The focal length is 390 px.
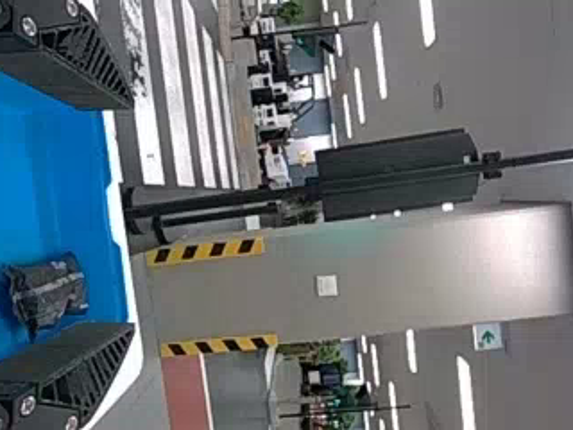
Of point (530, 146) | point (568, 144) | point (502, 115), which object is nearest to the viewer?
point (568, 144)

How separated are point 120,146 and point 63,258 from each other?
213.7 cm

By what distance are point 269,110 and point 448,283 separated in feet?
26.559

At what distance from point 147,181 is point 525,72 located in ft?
9.017

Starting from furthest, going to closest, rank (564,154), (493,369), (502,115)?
(493,369), (502,115), (564,154)

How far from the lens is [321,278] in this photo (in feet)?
8.235

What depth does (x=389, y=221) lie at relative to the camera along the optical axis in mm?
2676

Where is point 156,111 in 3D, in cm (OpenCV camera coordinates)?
(-104.3, -82.7, 307.4)

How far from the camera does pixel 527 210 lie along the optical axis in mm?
2437

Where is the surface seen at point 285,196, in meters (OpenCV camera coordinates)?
(-0.006, -0.084, 1.740)

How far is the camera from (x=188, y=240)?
280.6cm

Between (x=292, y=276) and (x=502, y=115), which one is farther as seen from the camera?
(x=502, y=115)

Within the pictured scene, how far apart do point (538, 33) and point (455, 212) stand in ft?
4.135

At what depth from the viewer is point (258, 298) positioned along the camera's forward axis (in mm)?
2528

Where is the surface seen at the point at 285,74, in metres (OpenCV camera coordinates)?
(-0.036, -3.715, 10.229)

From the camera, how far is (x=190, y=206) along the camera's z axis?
1750mm

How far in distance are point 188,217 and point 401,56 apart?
13.884ft

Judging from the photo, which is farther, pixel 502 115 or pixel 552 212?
pixel 502 115

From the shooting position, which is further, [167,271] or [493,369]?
[493,369]

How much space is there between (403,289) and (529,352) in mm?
1429

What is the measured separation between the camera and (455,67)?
387.0 cm

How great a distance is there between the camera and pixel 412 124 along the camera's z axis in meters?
5.414

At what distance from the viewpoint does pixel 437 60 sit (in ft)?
14.123
